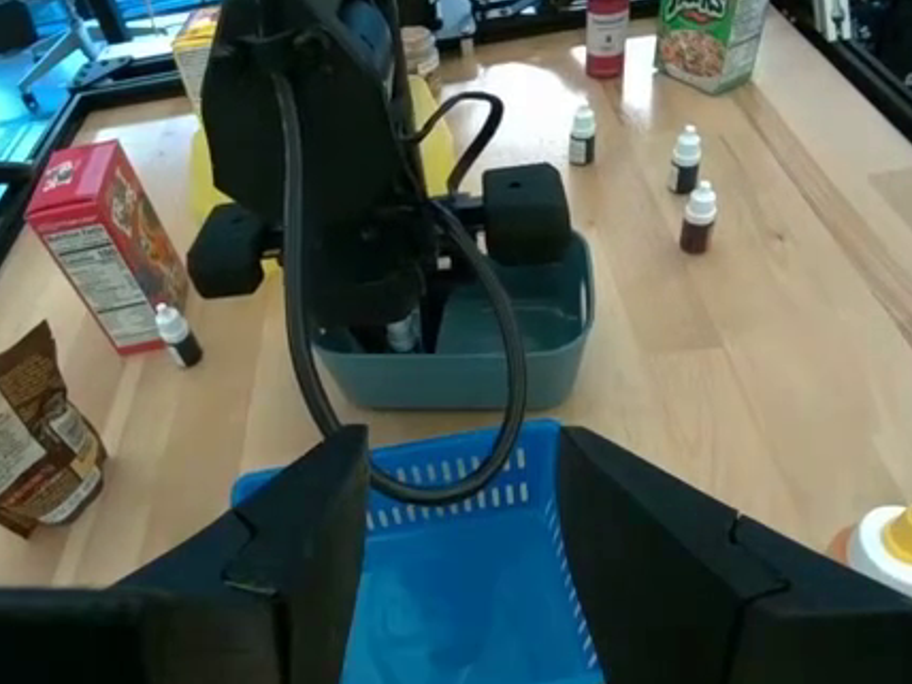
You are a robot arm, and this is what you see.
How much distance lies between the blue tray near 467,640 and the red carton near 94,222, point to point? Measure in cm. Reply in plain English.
I'd say 30.0 cm.

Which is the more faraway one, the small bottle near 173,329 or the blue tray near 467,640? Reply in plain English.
Looks like the small bottle.

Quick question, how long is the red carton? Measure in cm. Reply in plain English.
Around 13.8 cm, longest side.

